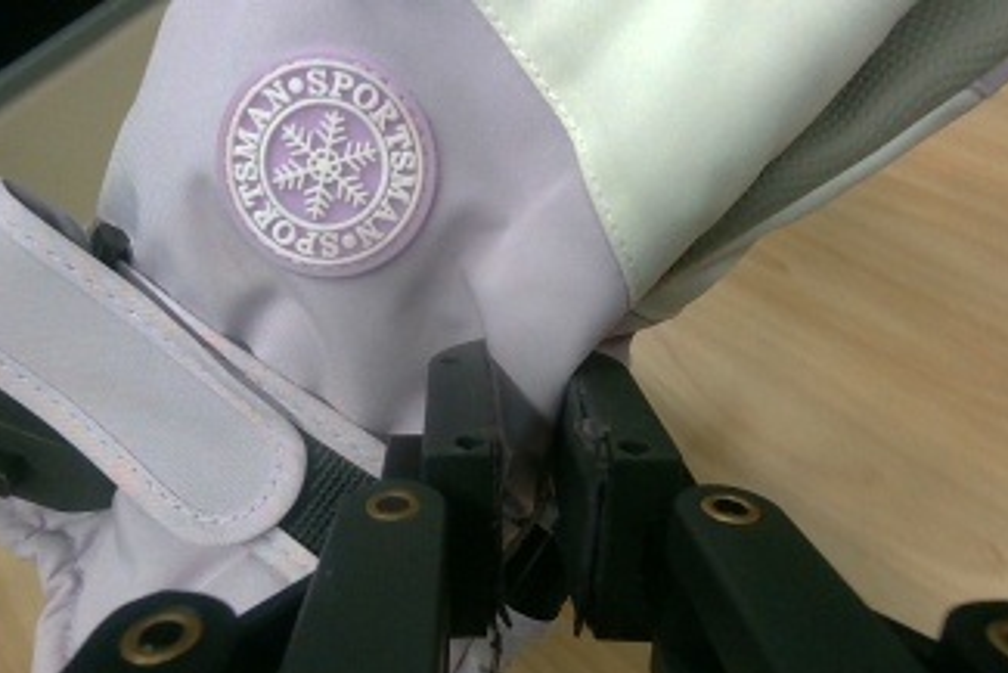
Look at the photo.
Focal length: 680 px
- Teleop here, how wide is the round badge at column 327, row 169 so I can set the jaws? Use inches.
- 1.1 inches
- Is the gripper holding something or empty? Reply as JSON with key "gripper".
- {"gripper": "holding something"}
- Please report the distance between the lens and the round badge at column 327, row 169. Use inches.
- 3.5 inches
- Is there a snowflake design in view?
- Yes, there is.
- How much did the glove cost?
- I can't tell the glove's price from the photo.
